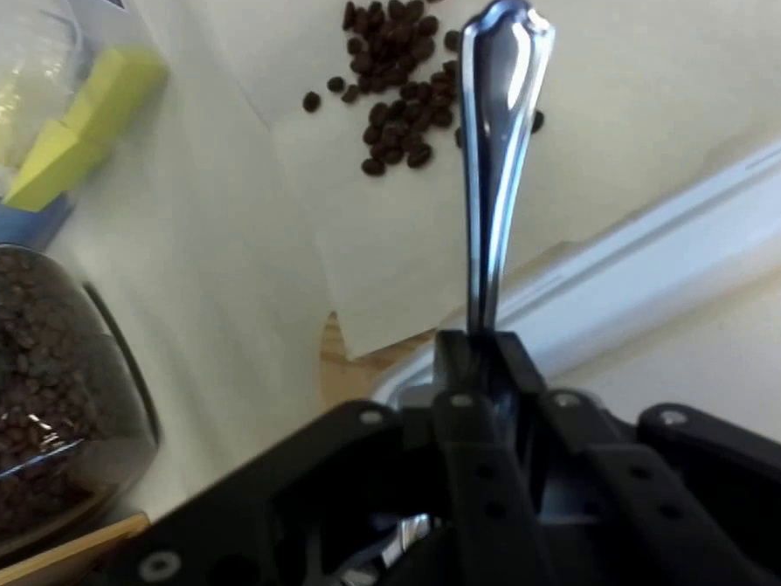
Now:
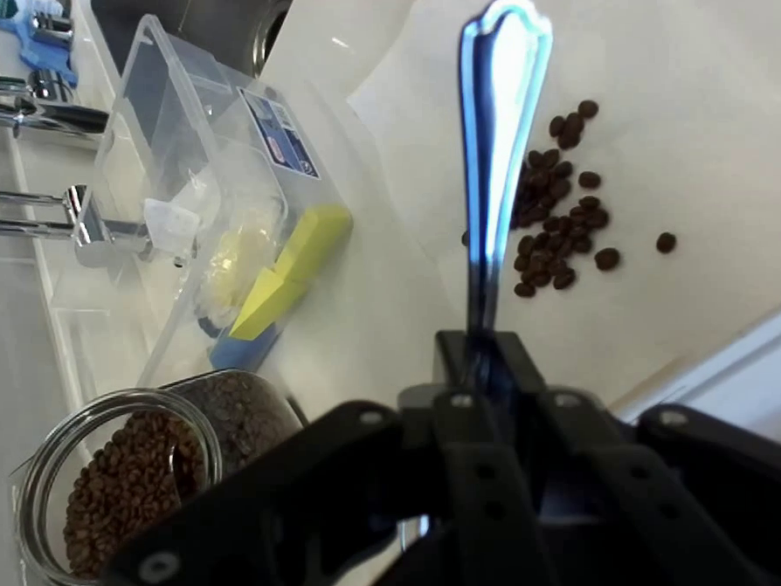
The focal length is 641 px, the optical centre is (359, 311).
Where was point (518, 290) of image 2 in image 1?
[366, 167]
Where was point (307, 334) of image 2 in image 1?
[110, 209]
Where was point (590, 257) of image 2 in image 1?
[449, 132]
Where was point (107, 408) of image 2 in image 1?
out of view
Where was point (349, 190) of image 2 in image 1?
[166, 31]
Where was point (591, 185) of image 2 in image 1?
[458, 48]
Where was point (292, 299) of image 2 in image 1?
[88, 163]
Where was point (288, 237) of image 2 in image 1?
[83, 82]
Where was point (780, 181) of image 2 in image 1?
[662, 58]
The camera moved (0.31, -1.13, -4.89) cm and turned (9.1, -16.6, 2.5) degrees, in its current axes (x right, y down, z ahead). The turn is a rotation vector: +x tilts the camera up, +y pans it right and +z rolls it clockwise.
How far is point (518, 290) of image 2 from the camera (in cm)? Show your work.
In image 1: (366, 167)
Lens distortion: small
Corrected for the turn = (366, 167) rotated by (-9.1, 16.6, -2.5) degrees = (551, 263)
Disparity in x = 551 − 518 = 33 px
Pixels from centre = 551 − 359 = 192 px
Depth = (focal length × move right − pixels from centre × move ahead) ÷ disparity = (641 × 0.31 − 192 × (-4.89)) ÷ 33 = (198.71 − (-938.88)) ÷ 33 = 1137.59 ÷ 33 = 34.5 cm
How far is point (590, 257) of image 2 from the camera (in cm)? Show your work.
In image 1: (449, 132)
Lens distortion: small
Corrected for the turn = (449, 132) rotated by (-9.1, 16.6, -2.5) degrees = (640, 220)
Disparity in x = 640 − 590 = 50 px
Pixels from centre = 640 − 359 = 281 px
Depth = (focal length × move right − pixels from centre × move ahead) ÷ disparity = (641 × 0.31 − 281 × (-4.89)) ÷ 50 = (198.71 − (-1374.09)) ÷ 50 = 1572.8 ÷ 50 = 31.5 cm
